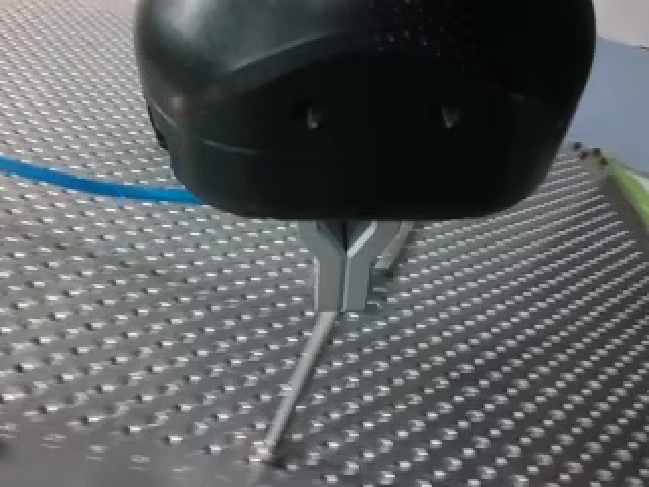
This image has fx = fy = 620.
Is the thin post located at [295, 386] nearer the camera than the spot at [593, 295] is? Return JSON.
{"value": true}
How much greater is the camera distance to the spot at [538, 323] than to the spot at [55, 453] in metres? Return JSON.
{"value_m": 0.217}
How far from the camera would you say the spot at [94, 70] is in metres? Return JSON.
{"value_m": 0.599}
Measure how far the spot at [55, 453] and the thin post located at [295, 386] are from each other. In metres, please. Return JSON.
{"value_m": 0.110}
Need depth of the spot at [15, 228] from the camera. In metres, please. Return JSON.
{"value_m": 0.376}
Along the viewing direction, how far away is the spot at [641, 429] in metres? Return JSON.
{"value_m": 0.419}
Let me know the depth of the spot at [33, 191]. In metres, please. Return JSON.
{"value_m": 0.411}
